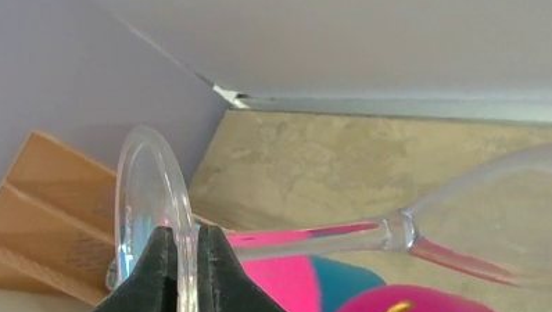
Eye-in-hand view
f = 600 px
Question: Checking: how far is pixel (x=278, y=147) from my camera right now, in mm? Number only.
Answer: 873

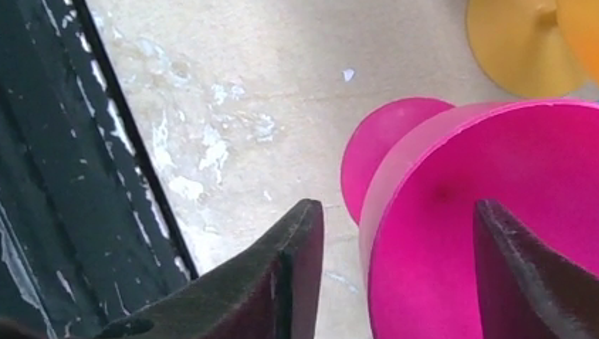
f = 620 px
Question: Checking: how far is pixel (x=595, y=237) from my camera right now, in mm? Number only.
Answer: 159

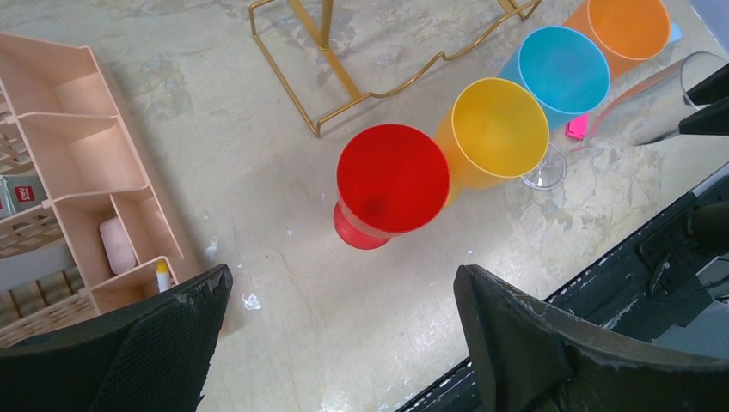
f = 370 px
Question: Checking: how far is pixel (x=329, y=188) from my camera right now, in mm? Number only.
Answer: 427

